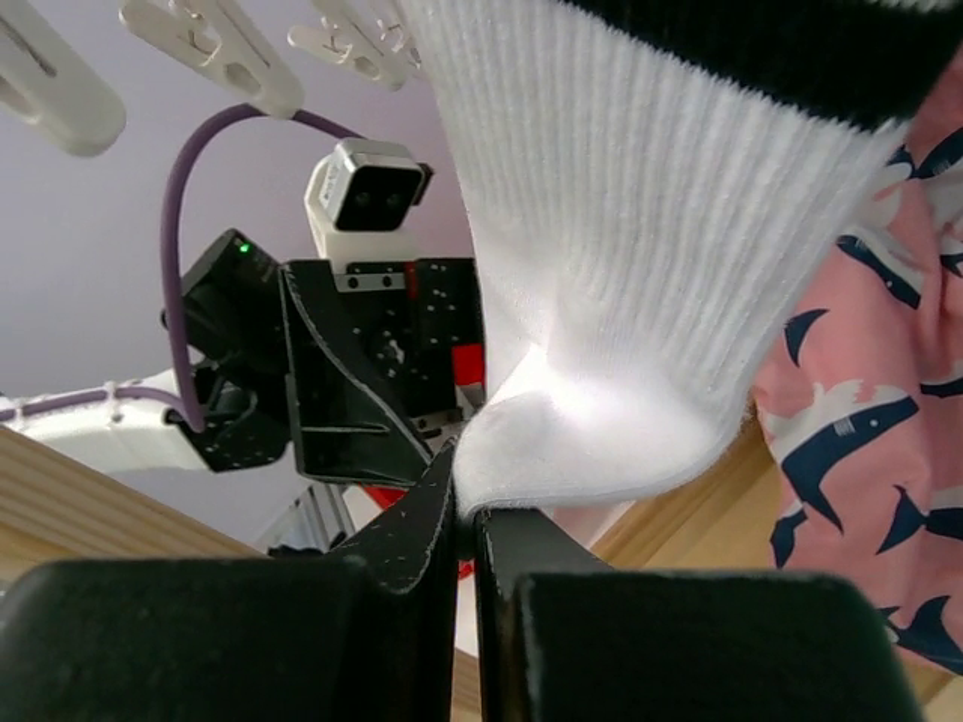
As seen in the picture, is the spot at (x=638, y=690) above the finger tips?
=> no
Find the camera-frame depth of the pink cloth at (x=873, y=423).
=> ~35.9 cm
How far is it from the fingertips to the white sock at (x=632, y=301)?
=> ~6.4 cm
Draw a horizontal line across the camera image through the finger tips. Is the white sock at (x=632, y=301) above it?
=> yes
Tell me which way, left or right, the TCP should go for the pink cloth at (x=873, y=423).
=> right
